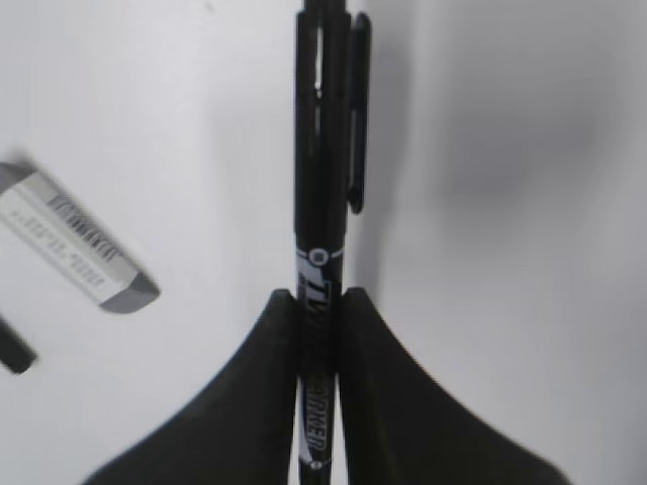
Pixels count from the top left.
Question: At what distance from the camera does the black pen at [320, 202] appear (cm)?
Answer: 9 cm

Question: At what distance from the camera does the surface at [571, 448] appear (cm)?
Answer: 21 cm

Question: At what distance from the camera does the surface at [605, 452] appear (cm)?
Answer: 21 cm

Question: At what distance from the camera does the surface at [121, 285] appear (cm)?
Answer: 16 cm

